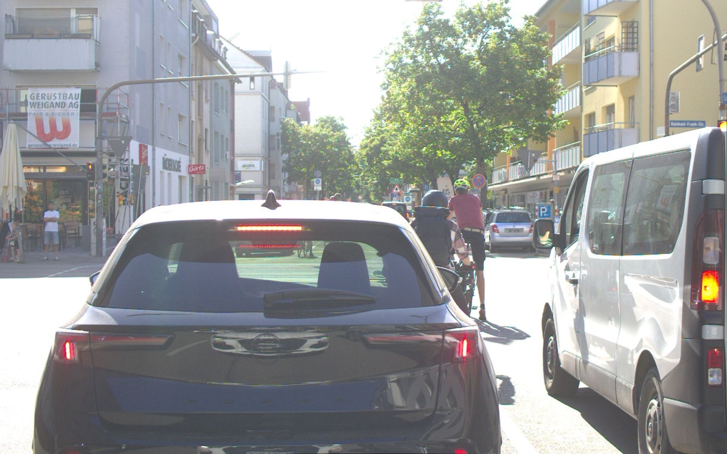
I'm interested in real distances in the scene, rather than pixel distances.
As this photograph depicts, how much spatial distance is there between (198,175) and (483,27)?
15.8 meters

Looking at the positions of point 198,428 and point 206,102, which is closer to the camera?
point 198,428

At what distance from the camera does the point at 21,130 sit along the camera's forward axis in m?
42.5

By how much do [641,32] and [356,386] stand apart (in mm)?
47332

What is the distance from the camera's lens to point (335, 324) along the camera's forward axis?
4636mm

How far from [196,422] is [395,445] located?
0.70 metres

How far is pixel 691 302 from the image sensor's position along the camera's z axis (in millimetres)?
6424

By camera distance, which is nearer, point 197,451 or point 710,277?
point 197,451

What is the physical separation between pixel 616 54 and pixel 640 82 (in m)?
5.73

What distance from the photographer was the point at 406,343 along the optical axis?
453 cm

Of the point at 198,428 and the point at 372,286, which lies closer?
the point at 198,428

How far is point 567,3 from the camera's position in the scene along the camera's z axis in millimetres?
66548

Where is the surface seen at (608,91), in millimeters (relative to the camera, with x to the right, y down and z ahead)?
(10665, -5613, 55973)

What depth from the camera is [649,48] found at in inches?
1865

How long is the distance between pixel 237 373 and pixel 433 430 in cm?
72

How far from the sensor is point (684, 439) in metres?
6.49

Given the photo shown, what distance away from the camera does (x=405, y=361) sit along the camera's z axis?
14.9 ft

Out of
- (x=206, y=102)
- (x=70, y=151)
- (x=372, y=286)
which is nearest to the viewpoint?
(x=372, y=286)

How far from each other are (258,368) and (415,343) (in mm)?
558

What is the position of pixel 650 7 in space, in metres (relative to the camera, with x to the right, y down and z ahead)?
(10.61, -7.84, 47.56)

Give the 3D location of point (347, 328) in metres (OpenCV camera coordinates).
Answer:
(-0.05, 0.37, 4.55)

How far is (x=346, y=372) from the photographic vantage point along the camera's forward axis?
4500mm

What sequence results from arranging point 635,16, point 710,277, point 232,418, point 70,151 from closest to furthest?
point 232,418 → point 710,277 → point 70,151 → point 635,16
